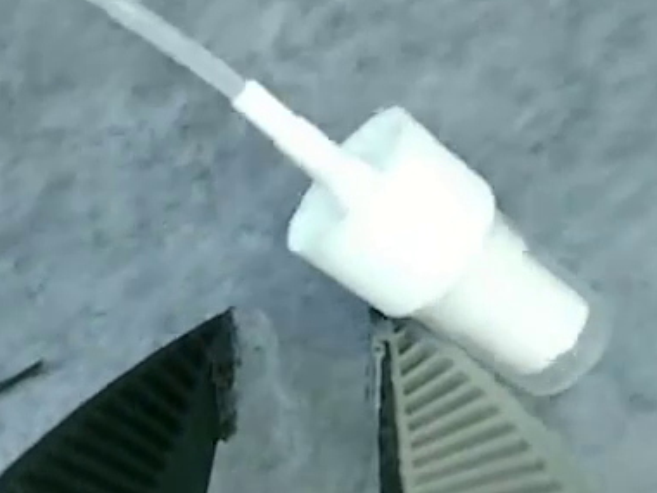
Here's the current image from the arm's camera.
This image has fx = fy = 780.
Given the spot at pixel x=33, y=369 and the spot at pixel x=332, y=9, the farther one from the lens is the spot at pixel x=33, y=369.
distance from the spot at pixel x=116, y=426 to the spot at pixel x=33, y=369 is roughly three centimetres
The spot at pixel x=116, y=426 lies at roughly ten centimetres from the camera.
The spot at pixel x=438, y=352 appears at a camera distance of eleven centimetres.
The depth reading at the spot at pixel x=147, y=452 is ten centimetres.
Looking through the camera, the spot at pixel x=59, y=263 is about twelve centimetres away.
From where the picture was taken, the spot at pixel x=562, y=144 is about eleven centimetres away.
